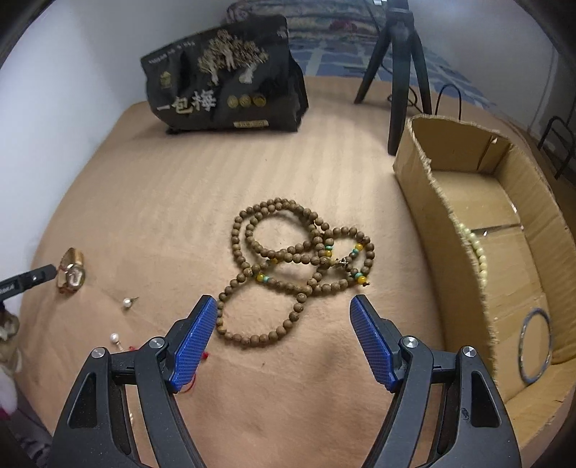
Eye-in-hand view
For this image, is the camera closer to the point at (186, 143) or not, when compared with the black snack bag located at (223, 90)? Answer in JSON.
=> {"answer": false}
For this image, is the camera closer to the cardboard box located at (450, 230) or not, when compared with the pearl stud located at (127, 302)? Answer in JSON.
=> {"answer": true}
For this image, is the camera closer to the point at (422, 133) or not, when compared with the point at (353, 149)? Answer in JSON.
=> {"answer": true}
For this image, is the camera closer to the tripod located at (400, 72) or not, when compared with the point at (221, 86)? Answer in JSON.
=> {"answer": true}
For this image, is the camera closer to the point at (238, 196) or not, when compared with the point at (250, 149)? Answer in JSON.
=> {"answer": true}
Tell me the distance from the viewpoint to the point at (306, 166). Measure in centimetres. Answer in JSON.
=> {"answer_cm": 22}
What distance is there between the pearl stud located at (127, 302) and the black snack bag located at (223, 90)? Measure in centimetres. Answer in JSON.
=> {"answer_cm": 26}
